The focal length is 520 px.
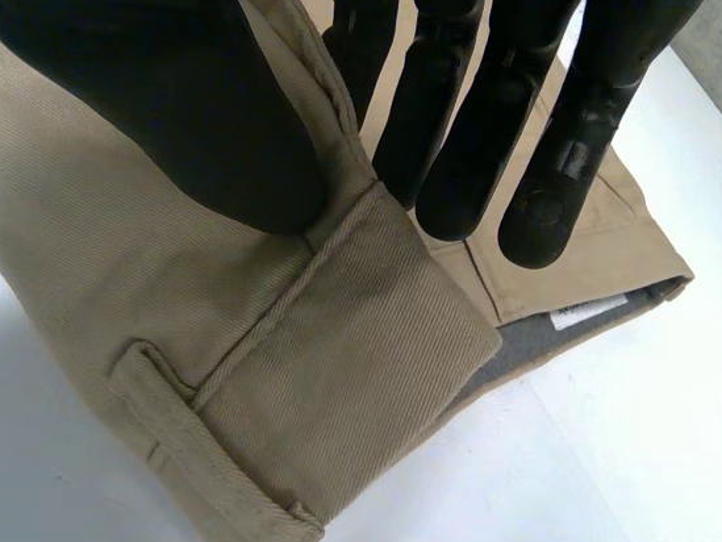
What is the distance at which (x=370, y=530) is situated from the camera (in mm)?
173

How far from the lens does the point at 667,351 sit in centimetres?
29.9

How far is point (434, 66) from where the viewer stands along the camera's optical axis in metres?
0.134

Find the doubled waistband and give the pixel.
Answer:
[338,374]

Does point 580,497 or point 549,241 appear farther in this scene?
point 580,497

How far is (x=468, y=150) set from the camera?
4.85 inches

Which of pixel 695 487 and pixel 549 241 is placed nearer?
pixel 549 241

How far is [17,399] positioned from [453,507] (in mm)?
145

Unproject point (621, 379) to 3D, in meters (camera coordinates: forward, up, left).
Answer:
(0.267, -0.056, -0.135)

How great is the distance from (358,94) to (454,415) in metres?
0.127

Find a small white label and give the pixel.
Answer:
(585, 316)

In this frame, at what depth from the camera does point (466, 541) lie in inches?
7.40

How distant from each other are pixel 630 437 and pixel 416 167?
19.5cm

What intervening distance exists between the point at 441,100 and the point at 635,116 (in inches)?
15.03

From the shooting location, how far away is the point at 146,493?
0.150 metres

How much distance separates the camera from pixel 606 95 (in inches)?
4.29

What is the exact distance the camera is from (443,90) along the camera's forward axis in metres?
0.136

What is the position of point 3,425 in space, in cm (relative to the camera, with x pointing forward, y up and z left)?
(14.1, -4.1, 9.6)
